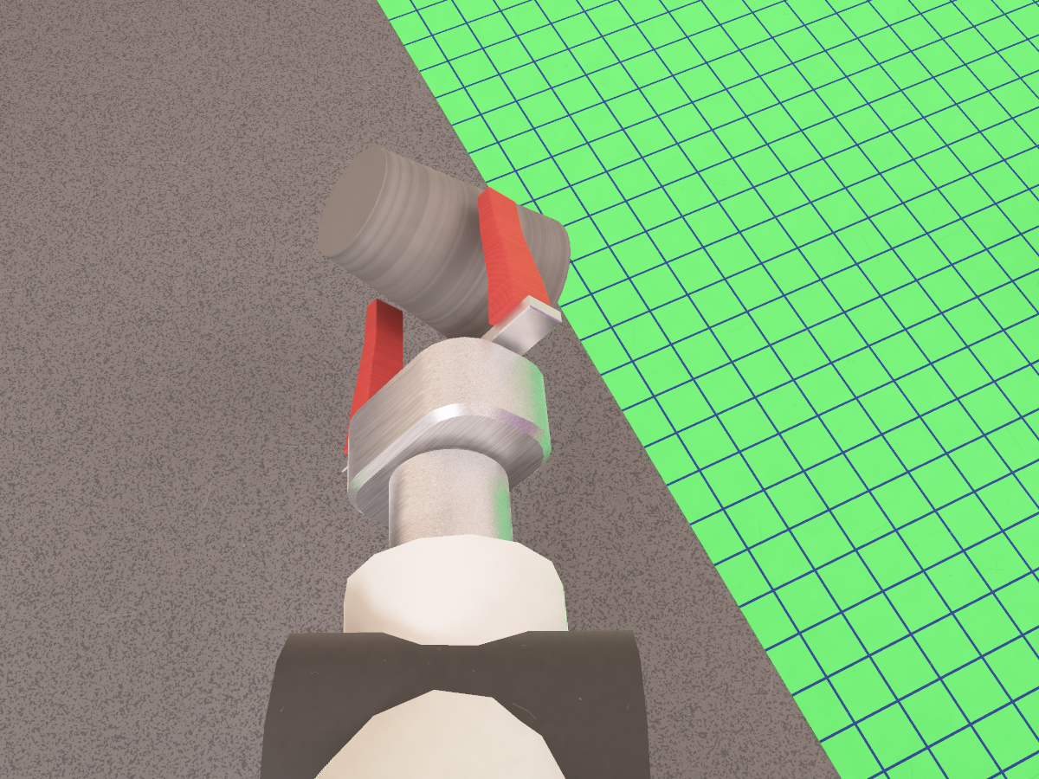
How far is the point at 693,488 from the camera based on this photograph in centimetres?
132.7

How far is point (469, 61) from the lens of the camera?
1.619 m

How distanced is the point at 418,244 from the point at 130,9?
38.2 centimetres

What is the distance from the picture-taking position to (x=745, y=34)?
1642 mm

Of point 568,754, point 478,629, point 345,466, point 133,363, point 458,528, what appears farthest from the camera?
point 133,363

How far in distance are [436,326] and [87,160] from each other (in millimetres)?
297

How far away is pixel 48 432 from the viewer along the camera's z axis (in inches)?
24.86

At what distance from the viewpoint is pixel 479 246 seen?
20.18 inches

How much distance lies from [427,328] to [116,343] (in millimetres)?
165

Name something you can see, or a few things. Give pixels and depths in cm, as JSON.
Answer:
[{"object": "cup", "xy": [427, 241], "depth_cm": 50.3}]

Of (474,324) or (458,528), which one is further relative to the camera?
(474,324)

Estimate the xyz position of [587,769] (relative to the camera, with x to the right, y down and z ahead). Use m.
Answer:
(0.019, 0.104, 0.337)

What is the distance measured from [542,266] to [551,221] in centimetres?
3.0

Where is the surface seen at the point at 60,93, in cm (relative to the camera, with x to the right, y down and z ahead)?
(-27.5, -17.7, 73.9)

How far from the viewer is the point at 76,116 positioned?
0.731 metres

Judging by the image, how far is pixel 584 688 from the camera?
1.156ft

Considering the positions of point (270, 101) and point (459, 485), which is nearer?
point (459, 485)

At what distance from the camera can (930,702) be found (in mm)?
1218
